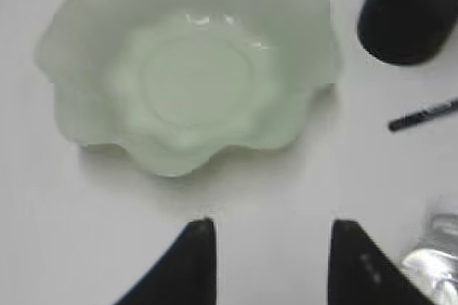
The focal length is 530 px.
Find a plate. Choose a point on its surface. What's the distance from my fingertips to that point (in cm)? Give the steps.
Where the fingertips would meet: pixel (273, 271), depth ≈ 12.0 cm
Plate: pixel (186, 54), depth ≈ 44.3 cm
Ahead = object depth − fingertip depth = 44.3 − 12.0 = 32.3 cm
Right of the fingertips ≈ -6.5 cm
Down from the fingertips ≈ -8.6 cm
Distance = √(ahead² + right² + down²) = √(32.3² + (-6.5)² + (-8.6)²) = 34.1 cm
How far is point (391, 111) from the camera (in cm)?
42.5
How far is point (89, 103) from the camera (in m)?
0.382
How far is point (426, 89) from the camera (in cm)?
43.9
